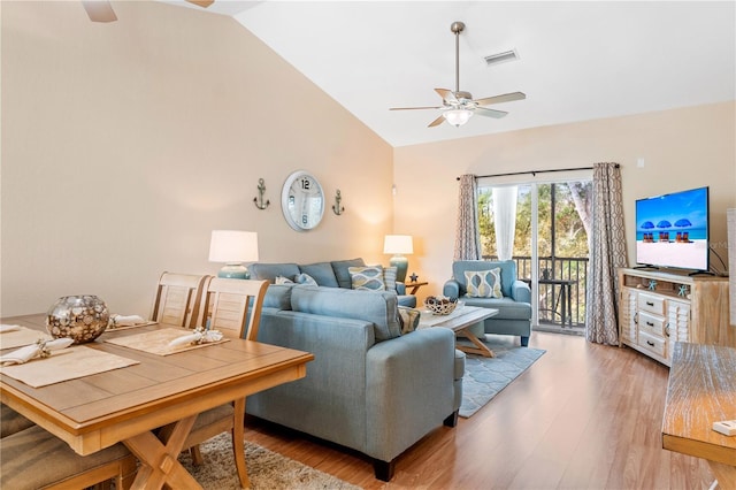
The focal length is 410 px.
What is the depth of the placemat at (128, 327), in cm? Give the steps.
Opposite edges: (106, 330), (156, 323)
Actual span ≈ 27.3 cm
Span in the image = √((156 − 106)² + (330 − 323)²) = 50 px
Distance from the camera = focal length × actual span ÷ span in the image = 410 × 27.3 ÷ 50 = 223.9 cm
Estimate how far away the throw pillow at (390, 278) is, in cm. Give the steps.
Opposite edges: (389, 266), (389, 291)
Actual span ≈ 31.7 cm
Span in the image = 291 − 266 = 25 px
Distance from the camera = focal length × actual span ÷ span in the image = 410 × 31.7 ÷ 25 = 519.9 cm
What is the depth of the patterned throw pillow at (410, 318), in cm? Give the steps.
Opposite edges: (404, 306), (404, 334)
Actual span ≈ 16.6 cm
Span in the image = 334 − 306 = 28 px
Distance from the camera = focal length × actual span ÷ span in the image = 410 × 16.6 ÷ 28 = 243.1 cm
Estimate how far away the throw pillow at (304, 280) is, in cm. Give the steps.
Opposite edges: (294, 280), (317, 283)
Actual span ≈ 24.0 cm
Span in the image = √((317 − 294)² + (283 − 280)²) = 23 px
Distance from the camera = focal length × actual span ÷ span in the image = 410 × 24.0 ÷ 23 = 427.8 cm
